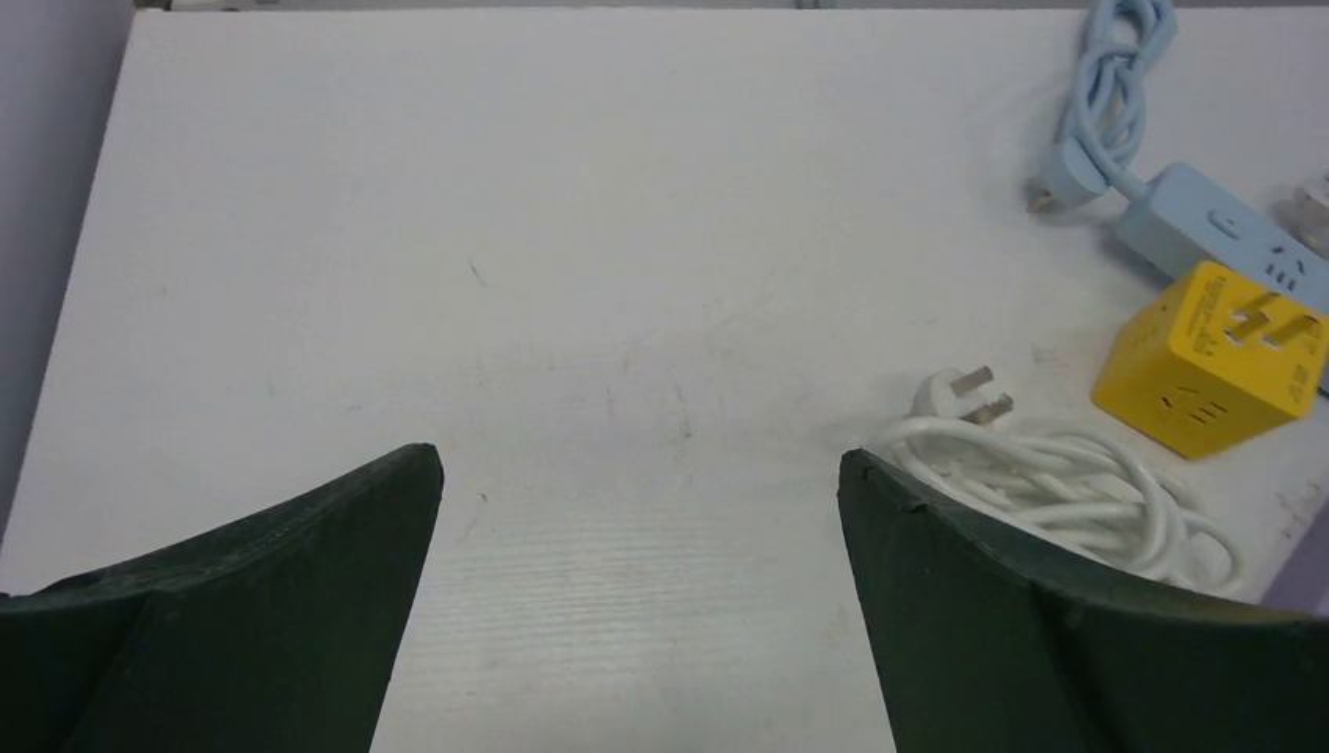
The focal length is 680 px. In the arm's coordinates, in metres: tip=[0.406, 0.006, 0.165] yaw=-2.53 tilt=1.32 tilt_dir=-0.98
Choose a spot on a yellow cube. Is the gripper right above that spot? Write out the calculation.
Yellow cube: at (1207, 361)
Going straight down, the gripper lands at: (619, 575)
Gap right in the image ≈ 0.248 m
Gap up in the image ≈ 0.087 m
Image right, in the arm's axes = (cos(yaw), sin(yaw)) = (cos(-2.53), sin(-2.53)) = (-0.819, -0.574)
Image up, in the arm's axes = (-sin(yaw), cos(yaw)) = (0.574, -0.819)
Move = gap right × image right + gap up × image up = 0.248 × (-0.819, -0.574) + 0.087 × (0.574, -0.819) = (-0.153, -0.214) m
Target = tip + move = (0.406, 0.006) + (-0.153, -0.214) = (0.253, -0.208) m
Distance to move = √((-0.153)² + (-0.214)²) = 0.263 m
Lined up (within 0.02 m)? 0.263 ≥ 0.02, so no
